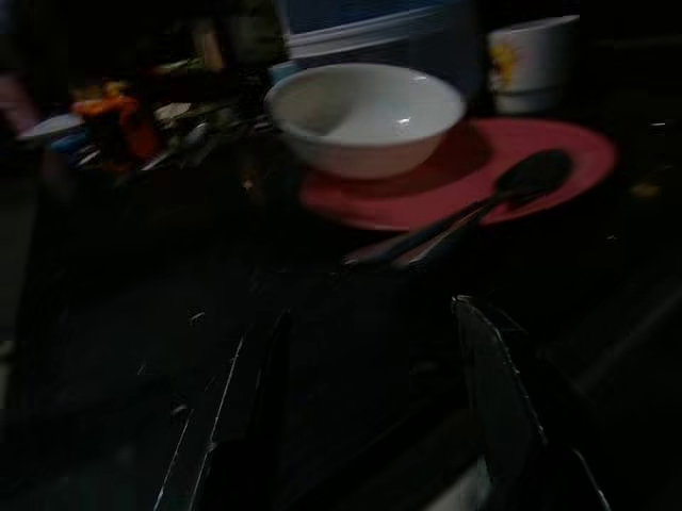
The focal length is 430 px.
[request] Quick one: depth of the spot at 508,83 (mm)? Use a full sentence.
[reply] The range from the camera to the spot at 508,83 is 455 mm.
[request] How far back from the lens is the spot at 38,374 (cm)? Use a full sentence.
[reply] The distance between the lens and the spot at 38,374 is 22.6 cm.
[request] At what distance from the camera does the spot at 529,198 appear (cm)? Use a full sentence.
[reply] The spot at 529,198 lies at roughly 25.4 cm from the camera.
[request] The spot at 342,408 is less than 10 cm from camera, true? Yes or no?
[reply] No.
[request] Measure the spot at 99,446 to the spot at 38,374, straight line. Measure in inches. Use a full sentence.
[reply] The vector from the spot at 99,446 to the spot at 38,374 has a length of 3.1 in.
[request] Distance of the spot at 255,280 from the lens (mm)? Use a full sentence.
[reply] From the lens, the spot at 255,280 is about 270 mm away.
